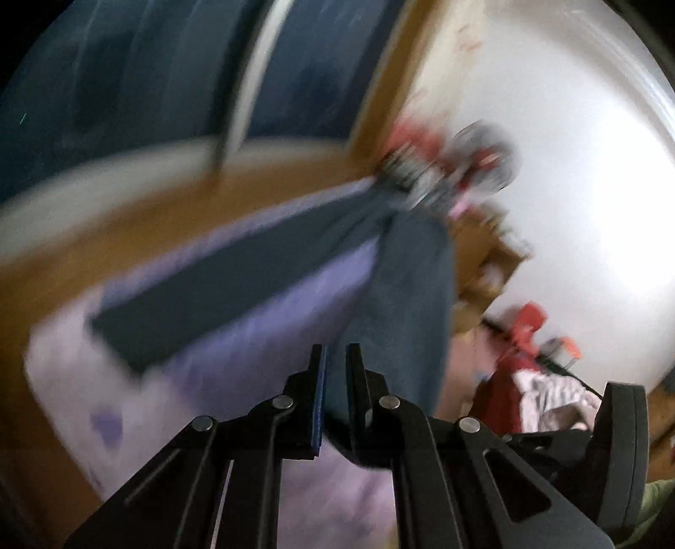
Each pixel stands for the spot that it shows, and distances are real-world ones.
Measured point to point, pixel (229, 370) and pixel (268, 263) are 204 mm apart.
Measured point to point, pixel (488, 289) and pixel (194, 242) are 1758 mm apart.
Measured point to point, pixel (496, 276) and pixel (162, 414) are 1938 mm apart.
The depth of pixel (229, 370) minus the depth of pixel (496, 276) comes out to -1348 mm.
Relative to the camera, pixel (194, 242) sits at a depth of 382 mm.
